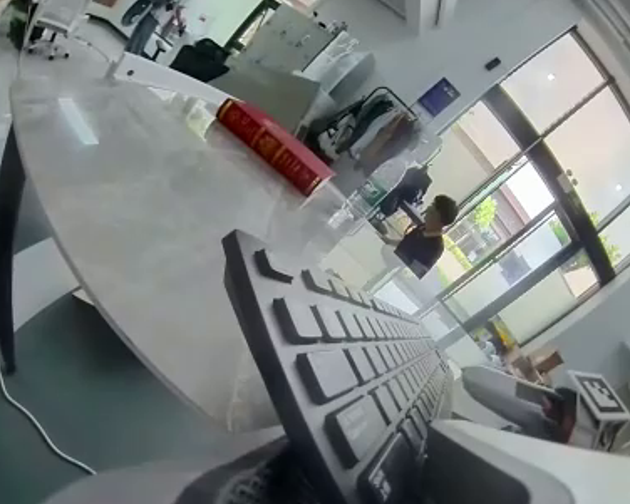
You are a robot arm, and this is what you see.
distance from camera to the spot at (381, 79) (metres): 2.81
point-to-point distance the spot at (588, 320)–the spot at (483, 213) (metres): 2.49
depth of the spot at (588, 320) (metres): 2.37
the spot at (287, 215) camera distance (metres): 0.42
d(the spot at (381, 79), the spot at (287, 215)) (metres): 3.26
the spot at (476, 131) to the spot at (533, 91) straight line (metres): 1.03
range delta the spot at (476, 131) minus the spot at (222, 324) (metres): 2.60
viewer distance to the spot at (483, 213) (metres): 3.00
